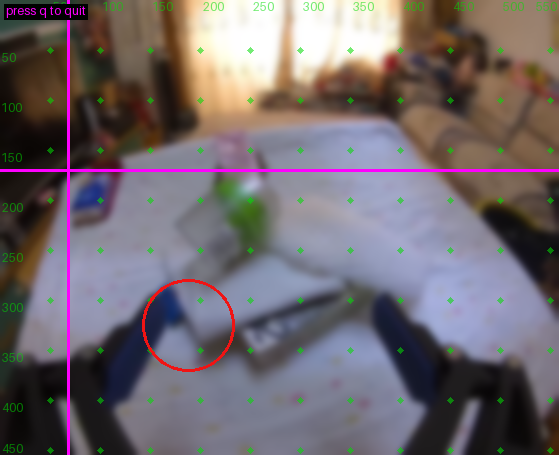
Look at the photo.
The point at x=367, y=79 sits 7.7 feet from the camera.
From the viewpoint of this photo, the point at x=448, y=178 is 4.4 feet away.
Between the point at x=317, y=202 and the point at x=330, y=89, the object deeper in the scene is the point at x=330, y=89.
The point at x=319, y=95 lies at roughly 7.5 feet from the camera.
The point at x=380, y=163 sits 1.3 feet from the camera.
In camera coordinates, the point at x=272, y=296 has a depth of 0.6 feet.
